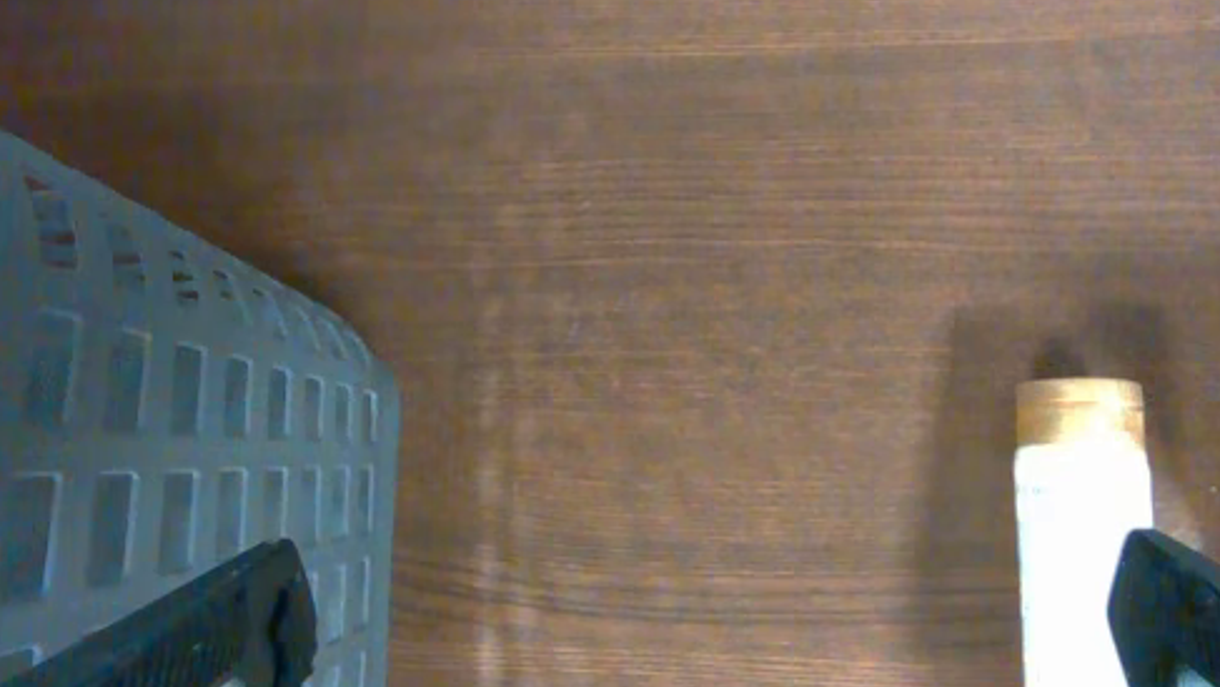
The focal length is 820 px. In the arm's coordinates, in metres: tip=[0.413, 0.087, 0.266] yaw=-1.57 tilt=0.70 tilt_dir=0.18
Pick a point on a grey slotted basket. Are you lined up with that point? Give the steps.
Grey slotted basket: at (154, 402)
Where the gripper would land if lowered vertically: (801, 510)
Offset right in the image ≈ -0.166 m
Offset up in the image ≈ 0.030 m
Image right, in the arm's axes = (cos(yaw), sin(yaw)) = (cos(-1.57), sin(-1.57)) = (0.001, -1.000)
Image up, in the arm's axes = (-sin(yaw), cos(yaw)) = (1.000, 0.001)
Move = offset right × image right + offset up × image up = -0.166 × (0.001, -1.000) + 0.030 × (1.000, 0.001) = (0.030, 0.166) m
Goal = tip + move = (0.413, 0.087) + (0.030, 0.166) = (0.443, 0.253) m
Distance to move = √(0.030² + 0.166²) = 0.169 m
Lined up (within 0.02 m)? 0.169 ≥ 0.02, so no
